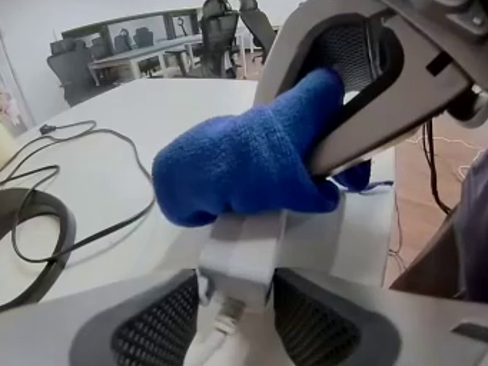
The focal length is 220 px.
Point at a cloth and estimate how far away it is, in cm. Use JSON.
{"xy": [241, 165], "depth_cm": 10.1}
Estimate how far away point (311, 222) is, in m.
0.161
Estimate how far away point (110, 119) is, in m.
0.422
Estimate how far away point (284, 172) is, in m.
0.099
